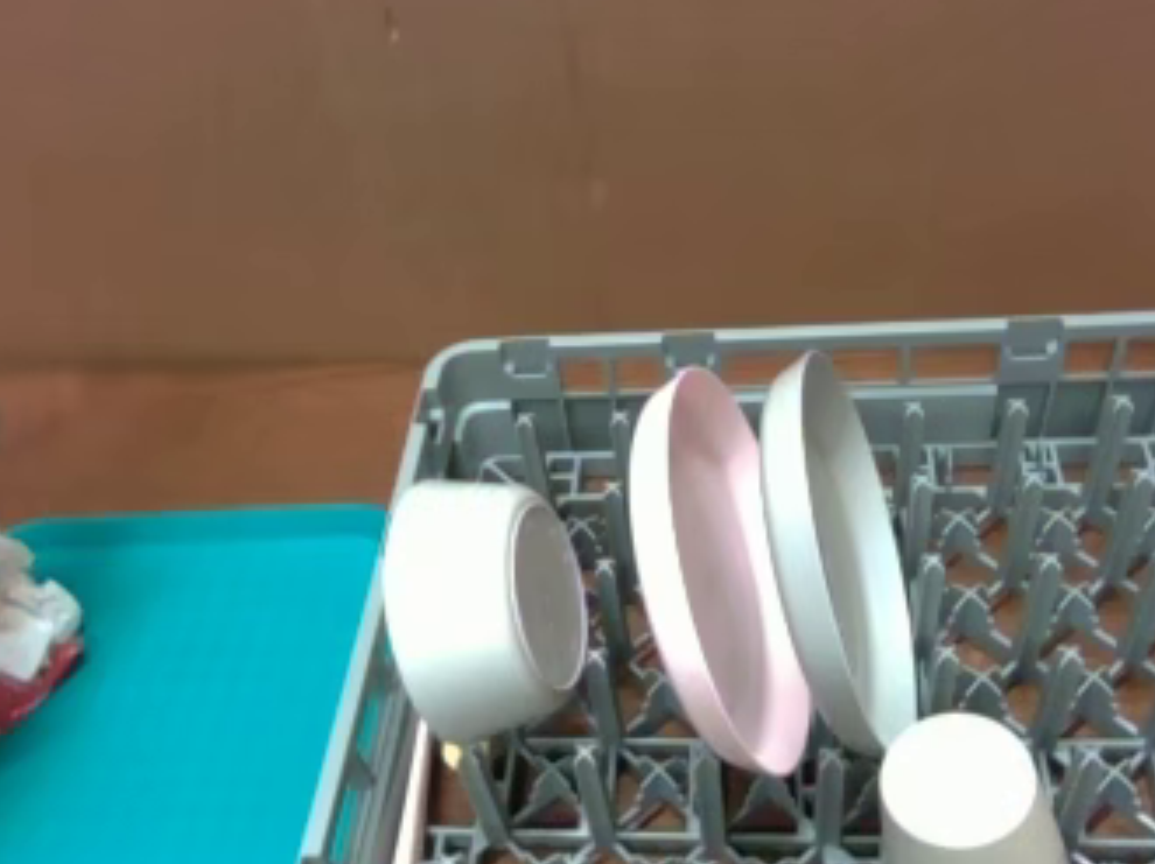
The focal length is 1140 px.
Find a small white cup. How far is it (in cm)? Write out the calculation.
Location: (481, 564)
Edge pixels: (460, 483), (509, 726)
Apparent span = sqrt((509 - 460)**2 + (726 - 483)**2) = 248 px
Actual span ~ 10.3 cm
Depth = focal length * actual span / apparent span = 1140 * 10.3 / 248 = 47.3 cm
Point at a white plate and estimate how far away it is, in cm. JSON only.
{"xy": [806, 480], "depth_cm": 43.3}
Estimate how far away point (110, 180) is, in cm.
74.5
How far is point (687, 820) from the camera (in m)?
0.546
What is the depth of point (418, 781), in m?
0.539
